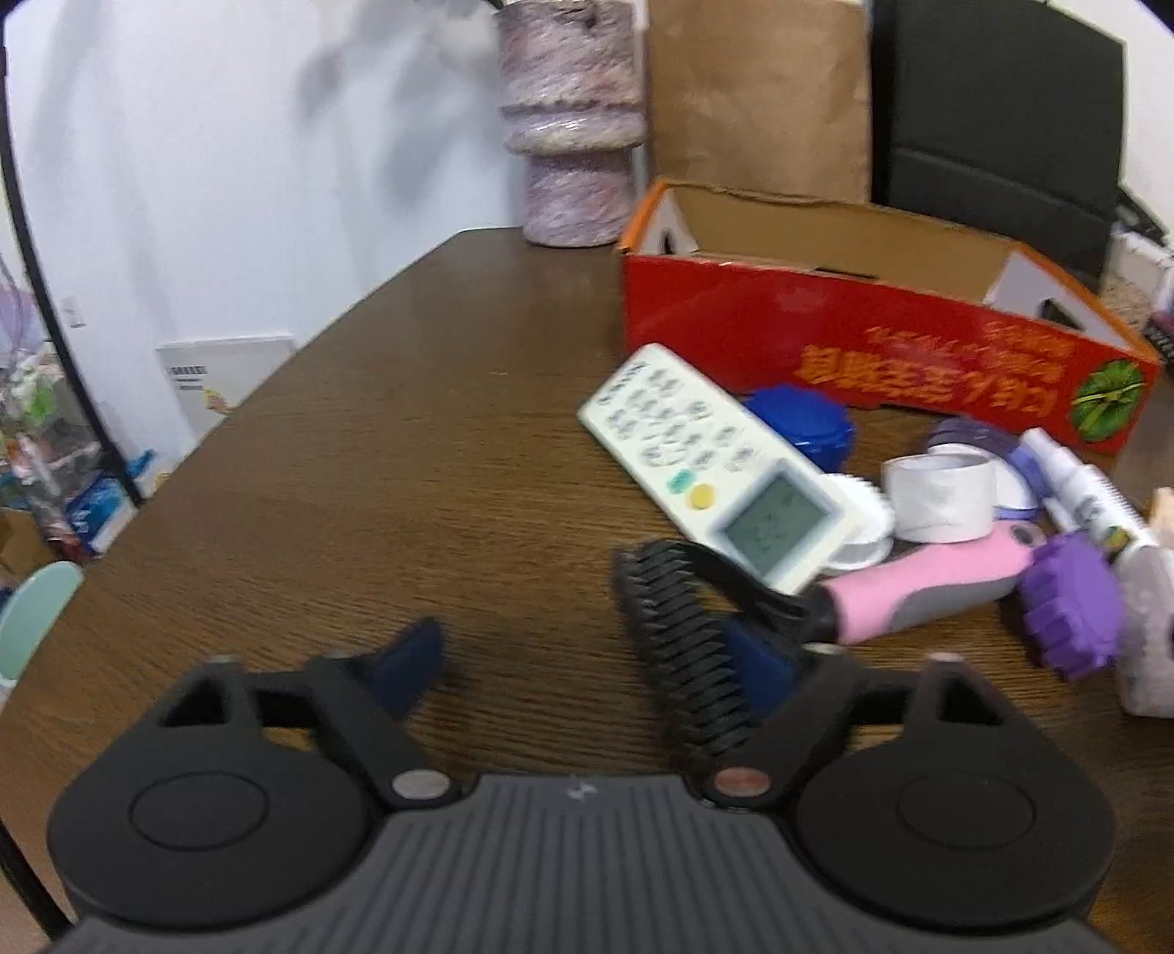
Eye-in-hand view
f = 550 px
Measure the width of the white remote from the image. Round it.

approximately 5cm

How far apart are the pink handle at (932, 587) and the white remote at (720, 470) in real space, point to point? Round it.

approximately 9cm

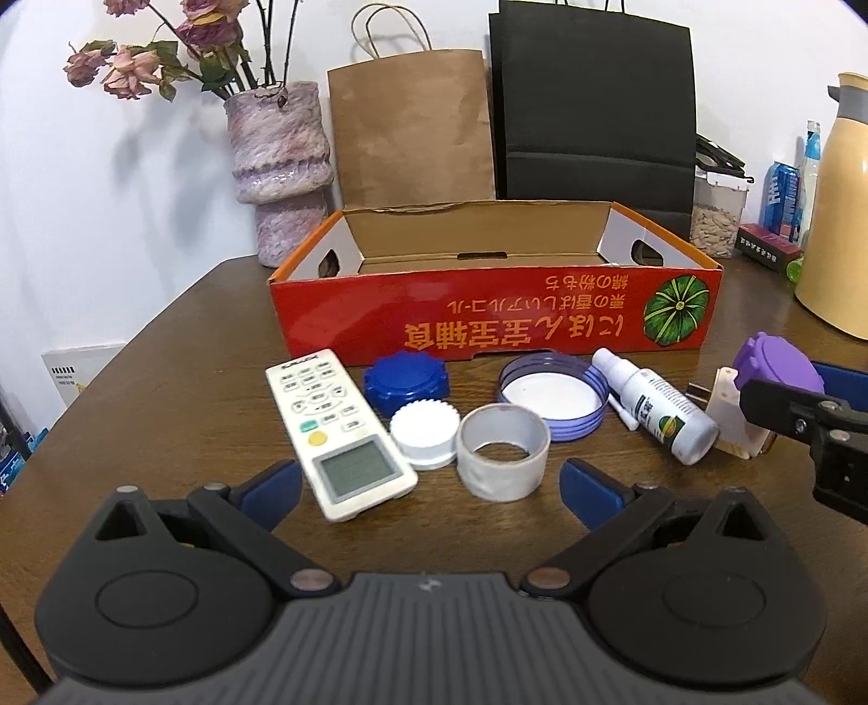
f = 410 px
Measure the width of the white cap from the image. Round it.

approximately 3cm

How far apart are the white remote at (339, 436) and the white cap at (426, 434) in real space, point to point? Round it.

approximately 5cm

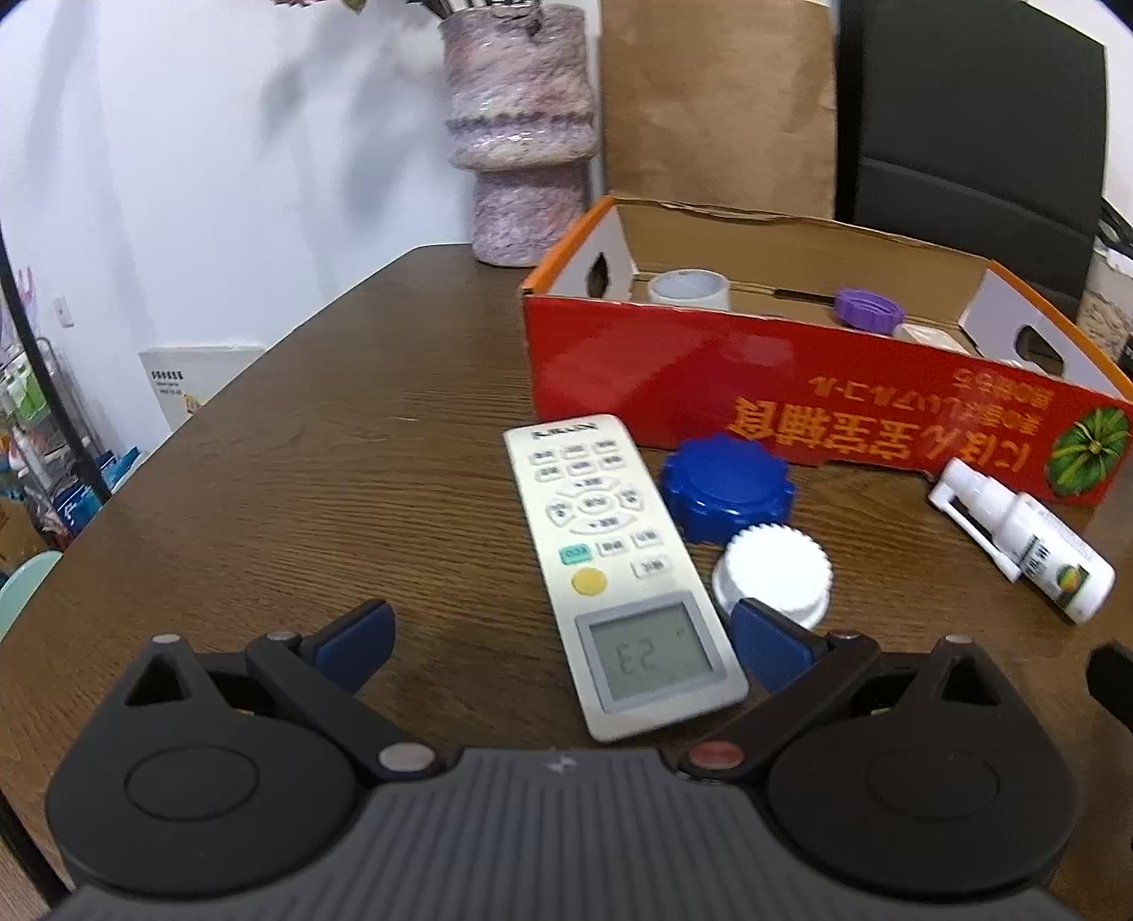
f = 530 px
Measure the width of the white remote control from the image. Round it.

approximately 5cm

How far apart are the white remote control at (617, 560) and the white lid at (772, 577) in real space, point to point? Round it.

approximately 5cm

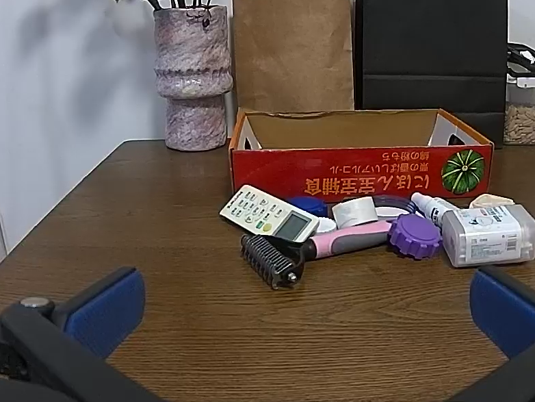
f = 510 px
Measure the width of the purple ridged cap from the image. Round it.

approximately 5cm

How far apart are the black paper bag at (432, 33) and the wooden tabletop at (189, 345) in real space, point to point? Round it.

approximately 65cm

